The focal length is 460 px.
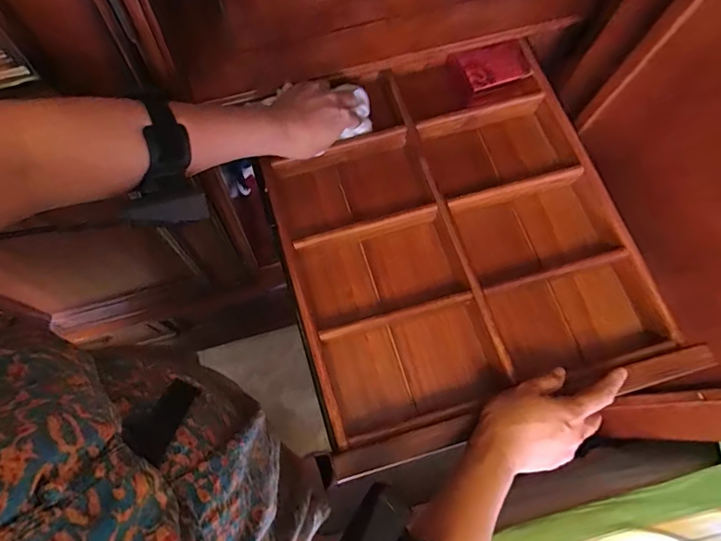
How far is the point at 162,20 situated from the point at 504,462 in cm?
69.0

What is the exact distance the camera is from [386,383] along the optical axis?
515 millimetres

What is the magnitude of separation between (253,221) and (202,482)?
77.2 cm

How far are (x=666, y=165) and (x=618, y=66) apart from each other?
0.121 metres

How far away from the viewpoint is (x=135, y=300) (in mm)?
907

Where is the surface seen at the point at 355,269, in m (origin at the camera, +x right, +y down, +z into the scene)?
(-0.008, -0.001, 0.549)

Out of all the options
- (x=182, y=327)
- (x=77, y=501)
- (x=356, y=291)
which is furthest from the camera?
(x=182, y=327)

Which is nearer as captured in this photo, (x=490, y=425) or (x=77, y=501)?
(x=77, y=501)

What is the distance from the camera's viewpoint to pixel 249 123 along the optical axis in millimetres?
421

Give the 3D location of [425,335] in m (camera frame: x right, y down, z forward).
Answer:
(0.073, 0.076, 0.537)

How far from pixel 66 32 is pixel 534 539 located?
90.5 cm

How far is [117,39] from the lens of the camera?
40.1cm

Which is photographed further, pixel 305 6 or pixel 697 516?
pixel 697 516

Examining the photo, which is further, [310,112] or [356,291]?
[356,291]

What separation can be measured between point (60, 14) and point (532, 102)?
0.527 meters

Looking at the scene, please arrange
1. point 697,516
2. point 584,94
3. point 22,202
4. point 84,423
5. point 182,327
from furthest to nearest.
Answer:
1. point 182,327
2. point 697,516
3. point 584,94
4. point 22,202
5. point 84,423

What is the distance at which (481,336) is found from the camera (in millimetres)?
534

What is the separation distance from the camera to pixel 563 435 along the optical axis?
1.404ft

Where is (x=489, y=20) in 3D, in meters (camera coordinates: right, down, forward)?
(0.161, -0.318, 0.596)

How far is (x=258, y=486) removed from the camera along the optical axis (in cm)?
43.9

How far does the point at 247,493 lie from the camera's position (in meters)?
0.409

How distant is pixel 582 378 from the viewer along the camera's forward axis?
49.6 centimetres
